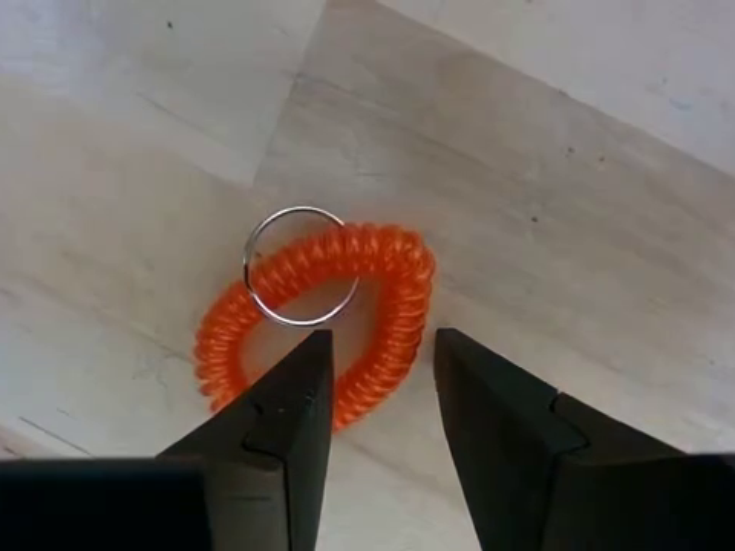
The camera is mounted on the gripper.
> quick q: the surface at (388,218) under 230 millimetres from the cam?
Yes
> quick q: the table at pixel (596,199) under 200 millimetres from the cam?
Yes
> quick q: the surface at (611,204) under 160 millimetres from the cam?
Yes
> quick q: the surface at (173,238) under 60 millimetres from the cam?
No
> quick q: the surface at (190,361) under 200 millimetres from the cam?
Yes
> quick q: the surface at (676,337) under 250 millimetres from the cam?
Yes
